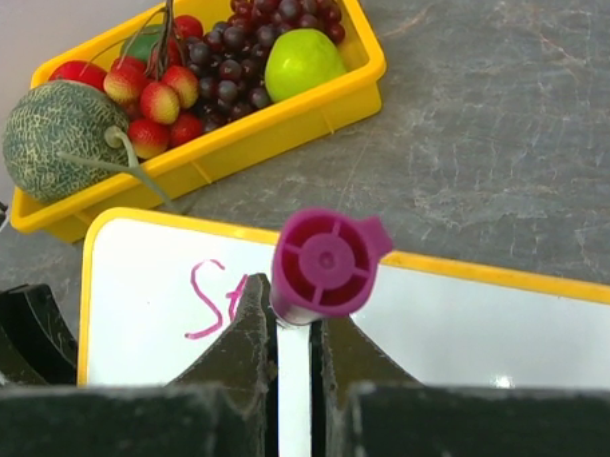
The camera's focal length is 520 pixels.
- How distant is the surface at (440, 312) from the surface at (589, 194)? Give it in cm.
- Around 24.3 centimeters.
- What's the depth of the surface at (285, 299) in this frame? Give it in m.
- Around 0.085 meters.
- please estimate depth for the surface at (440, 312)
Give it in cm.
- Around 19.0 centimeters.
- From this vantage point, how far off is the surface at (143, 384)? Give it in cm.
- Around 25.5 centimeters.
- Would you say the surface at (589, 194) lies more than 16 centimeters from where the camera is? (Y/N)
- Y.
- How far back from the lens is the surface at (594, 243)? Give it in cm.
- Around 35.3 centimeters.
